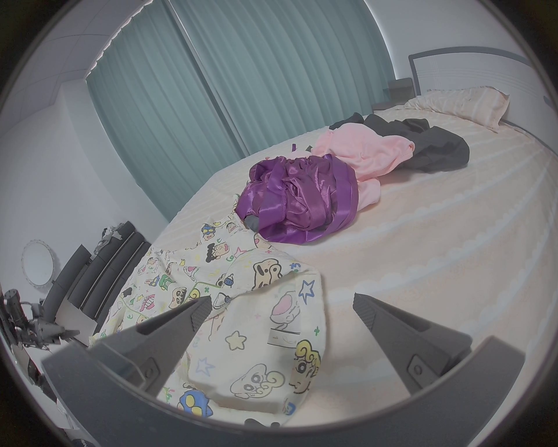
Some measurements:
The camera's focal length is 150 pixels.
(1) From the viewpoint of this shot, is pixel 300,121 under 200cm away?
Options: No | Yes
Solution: Yes
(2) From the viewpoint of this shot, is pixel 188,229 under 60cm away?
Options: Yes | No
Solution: Yes
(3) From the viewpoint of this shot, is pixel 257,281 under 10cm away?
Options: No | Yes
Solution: No
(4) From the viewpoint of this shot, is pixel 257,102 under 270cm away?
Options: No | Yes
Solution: Yes
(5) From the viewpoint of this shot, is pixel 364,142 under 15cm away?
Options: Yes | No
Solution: No
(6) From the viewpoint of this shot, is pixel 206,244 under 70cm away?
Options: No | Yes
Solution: Yes
